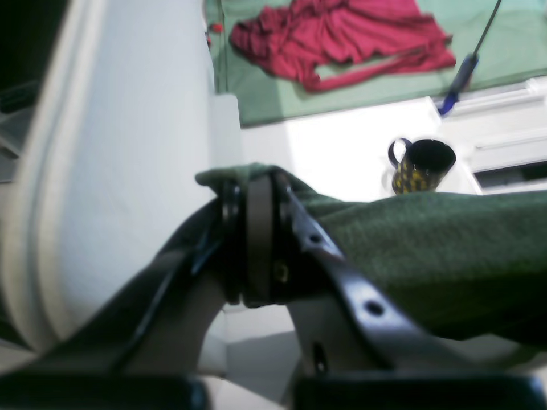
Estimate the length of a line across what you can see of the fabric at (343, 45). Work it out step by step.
Physical size: about 54.2 cm
Opposite edges: (235, 45), (445, 45)
Size in the image = 445 - 235 = 210 px
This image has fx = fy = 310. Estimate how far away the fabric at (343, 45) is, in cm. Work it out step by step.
Distance from the camera = focal length * physical size / size in the image = 310 * 54.2 / 210 = 80.0 cm
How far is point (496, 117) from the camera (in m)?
0.68
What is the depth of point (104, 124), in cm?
19.3
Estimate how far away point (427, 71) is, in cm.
75.5
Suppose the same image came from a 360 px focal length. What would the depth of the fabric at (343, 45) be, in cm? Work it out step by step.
Distance from the camera = focal length * physical size / size in the image = 360 * 54.2 / 210 = 92.9 cm
